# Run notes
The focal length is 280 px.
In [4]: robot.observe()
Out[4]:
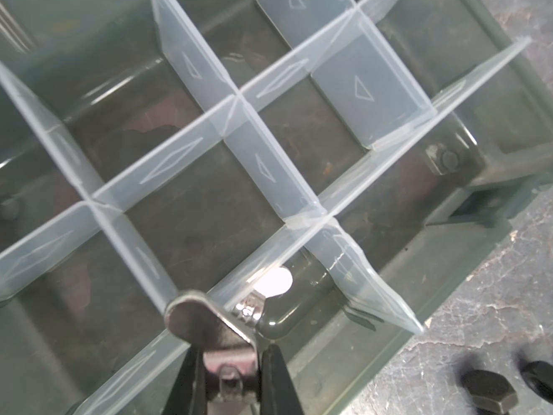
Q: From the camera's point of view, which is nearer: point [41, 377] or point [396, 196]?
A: point [41, 377]
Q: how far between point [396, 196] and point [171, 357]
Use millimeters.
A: 165mm
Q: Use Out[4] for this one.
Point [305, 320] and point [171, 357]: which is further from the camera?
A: point [305, 320]
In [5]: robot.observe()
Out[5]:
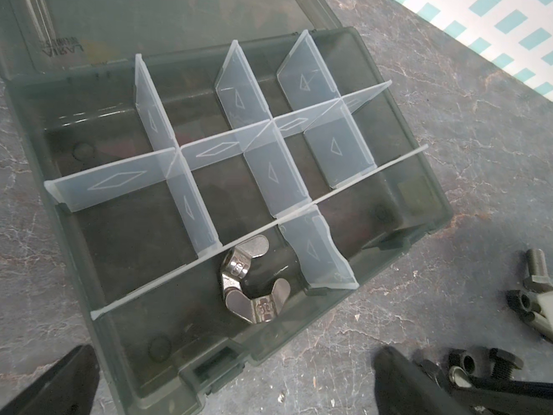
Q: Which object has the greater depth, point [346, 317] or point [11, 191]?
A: point [346, 317]
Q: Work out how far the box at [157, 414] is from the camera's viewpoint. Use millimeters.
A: 144mm
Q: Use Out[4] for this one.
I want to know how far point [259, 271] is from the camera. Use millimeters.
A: 121mm
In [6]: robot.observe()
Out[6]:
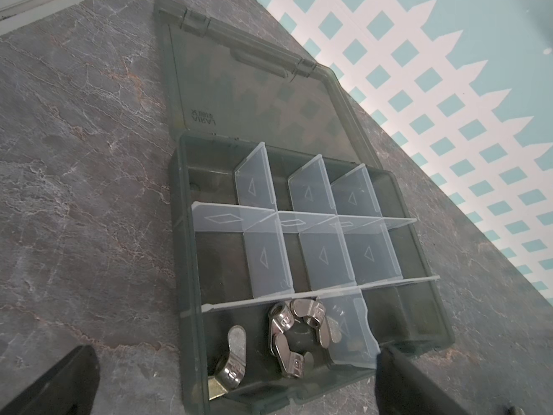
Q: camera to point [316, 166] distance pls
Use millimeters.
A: 301mm
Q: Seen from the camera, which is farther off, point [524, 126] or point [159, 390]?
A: point [524, 126]
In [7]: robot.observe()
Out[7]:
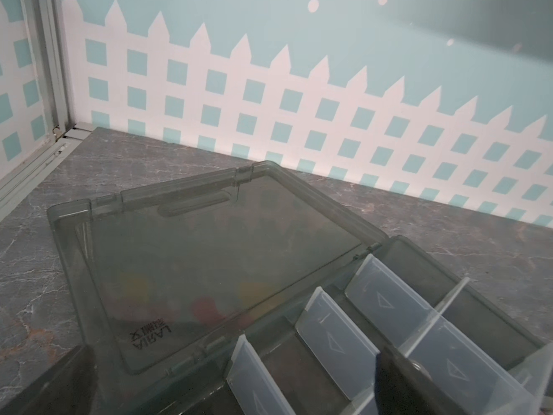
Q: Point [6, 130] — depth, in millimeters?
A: 316mm
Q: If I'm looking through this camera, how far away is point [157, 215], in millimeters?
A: 293mm
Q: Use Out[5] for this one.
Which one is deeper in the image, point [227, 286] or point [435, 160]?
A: point [435, 160]
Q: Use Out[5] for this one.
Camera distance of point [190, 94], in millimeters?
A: 235mm
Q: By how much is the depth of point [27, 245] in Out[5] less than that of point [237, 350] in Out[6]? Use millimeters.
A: 56mm
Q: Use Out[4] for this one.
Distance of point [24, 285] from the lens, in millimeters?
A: 127mm
